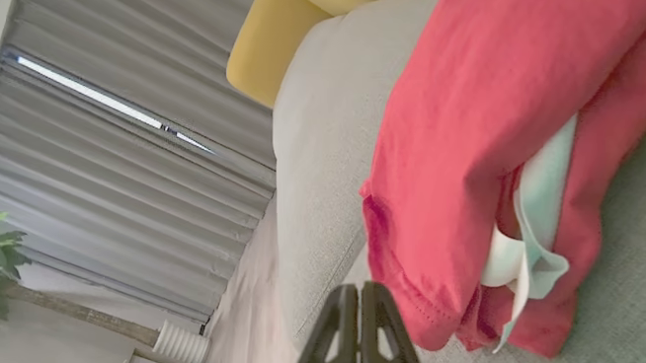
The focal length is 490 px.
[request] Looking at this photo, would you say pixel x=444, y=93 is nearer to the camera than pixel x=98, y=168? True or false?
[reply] True
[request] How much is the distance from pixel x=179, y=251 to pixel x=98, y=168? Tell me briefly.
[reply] Approximately 83.4 cm.
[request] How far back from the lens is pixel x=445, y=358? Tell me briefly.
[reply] It's roughly 22.2 cm from the lens.
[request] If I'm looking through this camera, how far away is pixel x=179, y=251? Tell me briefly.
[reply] Around 391.1 cm.
